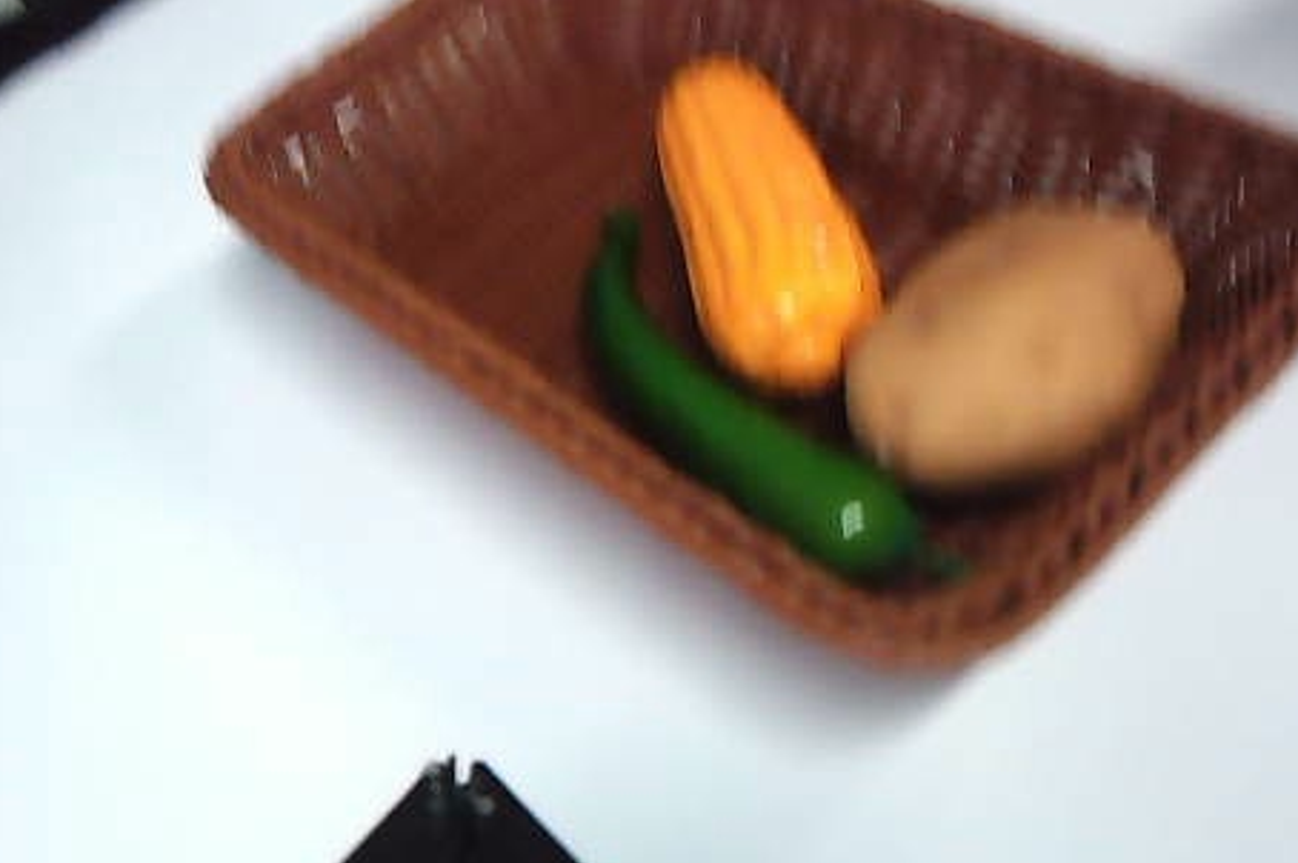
Question: Determine the physical width of the potato. Use metres. Return JSON.
Answer: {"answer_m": 0.089}

